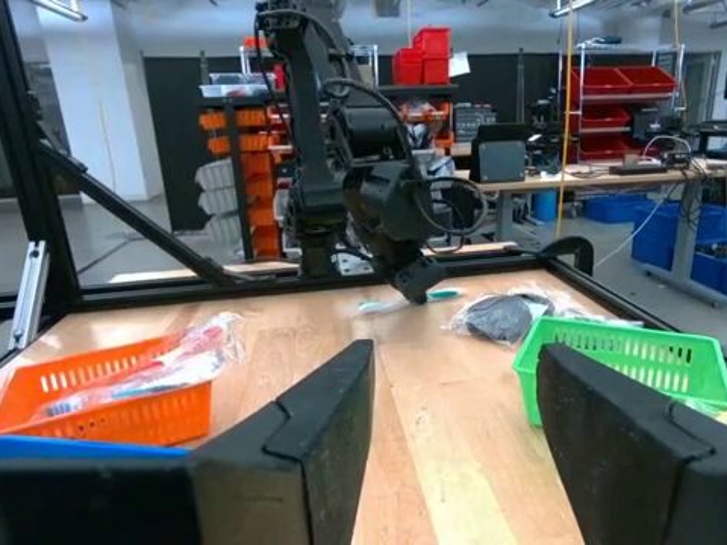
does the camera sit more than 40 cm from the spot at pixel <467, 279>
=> Yes
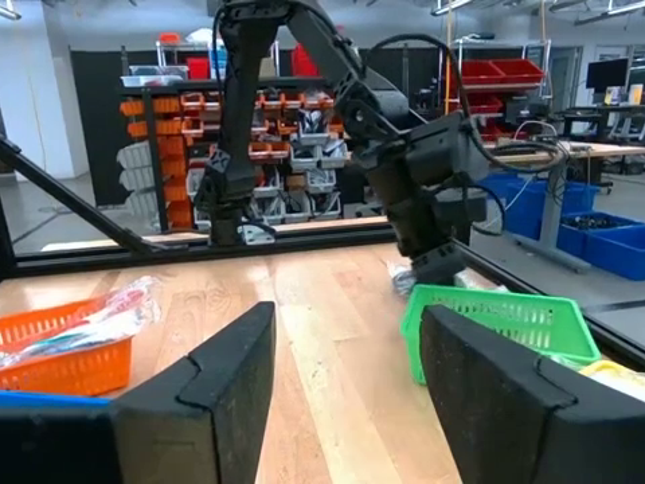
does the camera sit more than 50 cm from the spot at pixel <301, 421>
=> No
